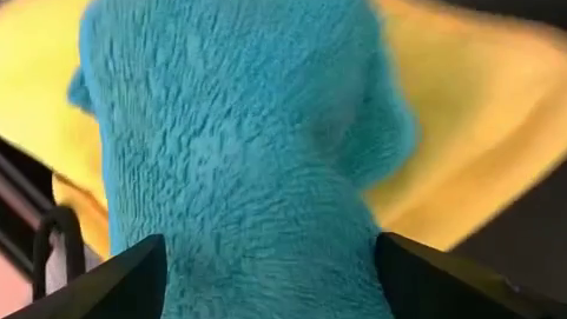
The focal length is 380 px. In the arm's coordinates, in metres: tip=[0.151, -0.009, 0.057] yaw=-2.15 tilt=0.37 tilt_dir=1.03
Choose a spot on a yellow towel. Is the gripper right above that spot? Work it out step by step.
Yellow towel: pixel (467, 138)
Going straight down, the gripper lands at: (269, 255)
Gap right in the image: about 0.055 m
Gap up in the image: about 0.025 m
Image right, in the arm's axes = (cos(yaw), sin(yaw)) = (cos(-2.15), sin(-2.15)) = (-0.547, -0.837)
Image up, in the arm's axes = (-sin(yaw), cos(yaw)) = (0.837, -0.547)
Move = gap right * image right + gap up * image up = 0.055 * (-0.547, -0.837) + 0.025 * (0.837, -0.547) = (-0.009, -0.060) m
Target = tip + move = (0.151, -0.009) + (-0.009, -0.060) = (0.142, -0.069) m
Distance to move = sqrt((-0.009)^2 + (-0.060)^2) = 0.061 m
Lined up (within 0.02 m)? 0.061 >= 0.02, so no
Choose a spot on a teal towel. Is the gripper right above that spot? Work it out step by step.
Teal towel: pixel (243, 174)
Going straight down, the gripper lands at: (269, 255)
Gap right in the image: about -0.010 m
Gap up in the image: about 0.021 m
Image right, in the arm's axes = (cos(yaw), sin(yaw)) = (cos(-2.15), sin(-2.15)) = (-0.547, -0.837)
Image up, in the arm's axes = (-sin(yaw), cos(yaw)) = (0.837, -0.547)
Move = gap right * image right + gap up * image up = -0.010 * (-0.547, -0.837) + 0.021 * (0.837, -0.547) = (0.023, -0.003) m
Target = tip + move = (0.151, -0.009) + (0.023, -0.003) = (0.174, -0.012) m
Distance to move = sqrt(0.023^2 + (-0.003)^2) = 0.023 m
Lined up (within 0.02 m)? 0.023 >= 0.02, so no
